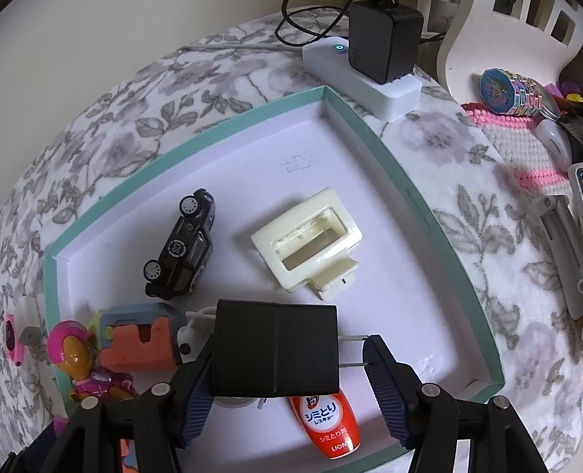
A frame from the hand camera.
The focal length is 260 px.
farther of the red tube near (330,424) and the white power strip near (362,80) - the white power strip
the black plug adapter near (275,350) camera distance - 0.092 meters
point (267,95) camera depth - 0.222 meters
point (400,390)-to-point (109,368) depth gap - 0.058 meters
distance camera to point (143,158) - 0.217 meters
